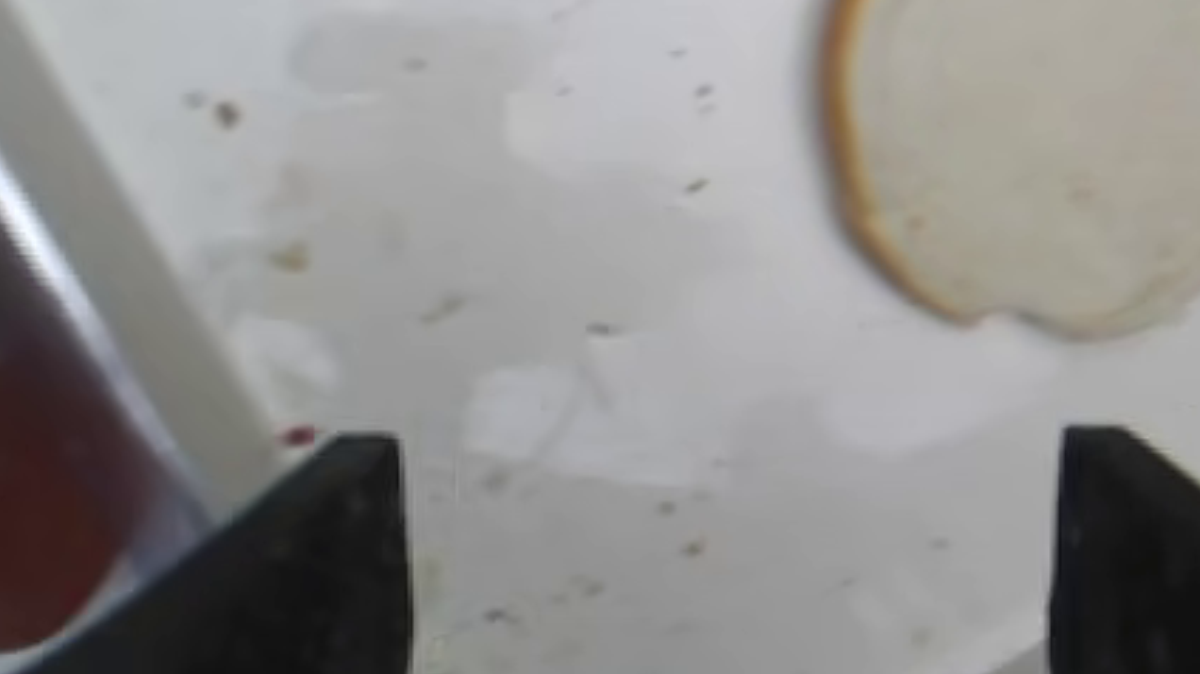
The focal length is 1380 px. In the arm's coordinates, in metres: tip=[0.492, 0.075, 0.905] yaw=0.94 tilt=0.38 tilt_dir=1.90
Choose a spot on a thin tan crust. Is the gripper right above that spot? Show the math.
Thin tan crust: at (839, 120)
Going straight down, the gripper lands at: (569, 325)
Offset right in the image ~ 0.046 m
Offset up in the image ~ 0.035 m
Image right, in the arm's axes = (cos(yaw), sin(yaw)) = (cos(0.94), sin(0.94)) = (0.590, 0.808)
Image up, in the arm's axes = (-sin(yaw), cos(yaw)) = (-0.808, 0.590)
Move = offset right * image right + offset up * image up = 0.046 * (0.590, 0.808) + 0.035 * (-0.808, 0.590) = (-0.001, 0.058) m
Goal = tip + move = (0.492, 0.075) + (-0.001, 0.058) = (0.491, 0.133) m
Length of the move = sqrt((-0.001)**2 + 0.058**2) = 0.058 m
Lined up (within 0.02 m)? 0.058 >= 0.02, so no
